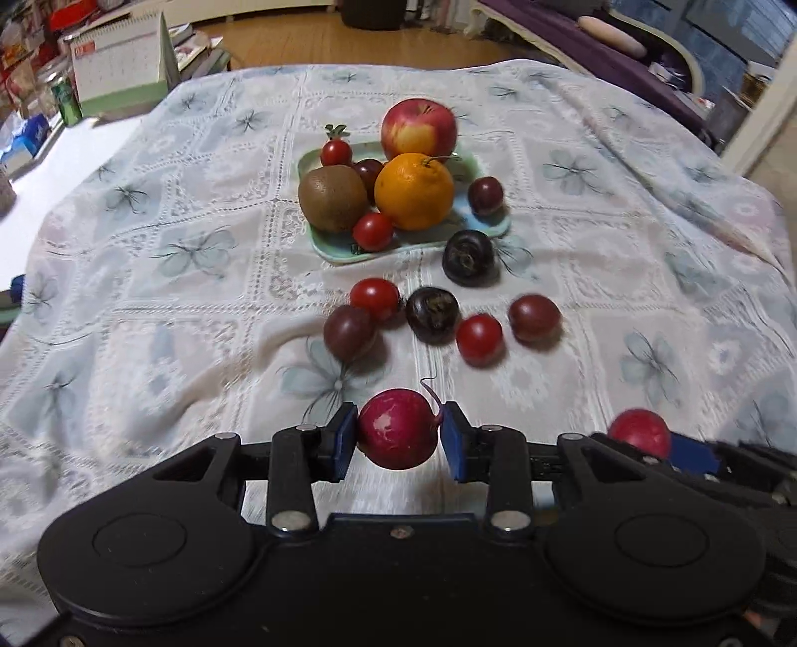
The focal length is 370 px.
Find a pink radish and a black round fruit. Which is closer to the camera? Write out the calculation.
Pink radish: at (397, 434), depth ≈ 13.2 cm
Black round fruit: at (432, 314), depth ≈ 26.5 cm
Comparison: 13.2 < 26.5
Answer: pink radish
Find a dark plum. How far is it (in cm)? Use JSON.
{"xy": [349, 331], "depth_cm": 24.2}
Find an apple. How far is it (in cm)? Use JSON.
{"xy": [419, 129], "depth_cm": 30.1}
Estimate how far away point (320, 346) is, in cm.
25.4
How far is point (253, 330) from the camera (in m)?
0.246
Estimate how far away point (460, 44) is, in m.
1.720
